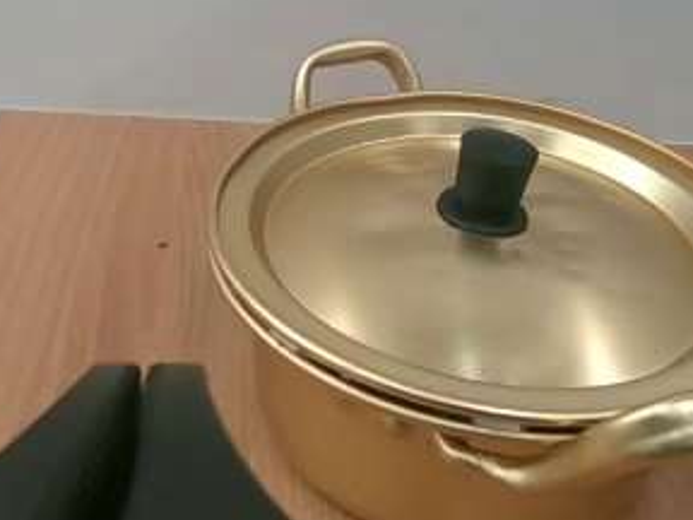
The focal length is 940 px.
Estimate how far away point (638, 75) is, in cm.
47.5
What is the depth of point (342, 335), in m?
0.245
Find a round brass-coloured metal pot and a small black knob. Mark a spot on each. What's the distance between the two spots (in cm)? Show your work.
Round brass-coloured metal pot: pixel (422, 475), depth ~ 24.4 cm
Small black knob: pixel (489, 184), depth ~ 26.8 cm
Offset across the image ~ 8.0 cm
Depth offset = 26.8 - 24.4 = 2.4 cm
Straight-line distance = sqrt(offset across the image**2 + depth offset**2) = sqrt(8.0**2 + 2.4**2) = 8.4 cm
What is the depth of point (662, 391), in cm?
22.2
